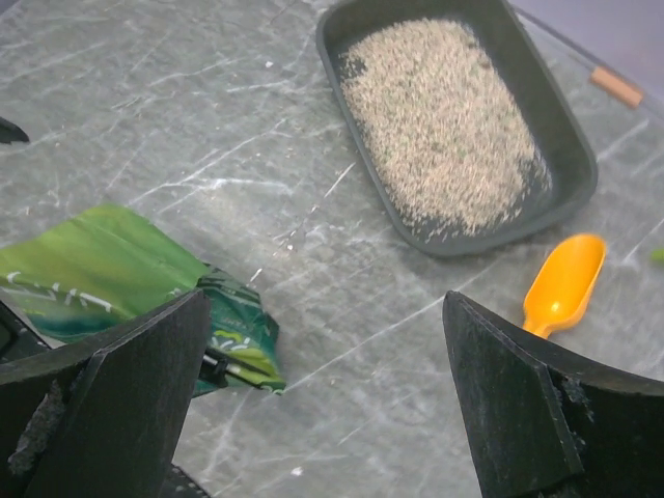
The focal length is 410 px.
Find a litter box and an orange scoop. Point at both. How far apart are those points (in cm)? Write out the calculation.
Litter box: pixel (351, 20), depth ≈ 53.2 cm
Orange scoop: pixel (556, 300), depth ≈ 44.6 cm
Gap in the image plane ≈ 42.1 cm
Depth gap = 53.2 - 44.6 = 8.6 cm
Straight-line distance = sqrt(gap in the image plane^2 + depth gap^2) = sqrt(42.1^2 + 8.6^2) = 43.0 cm
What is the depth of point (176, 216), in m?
0.49
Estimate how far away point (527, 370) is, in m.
0.08
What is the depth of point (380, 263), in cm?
48.9
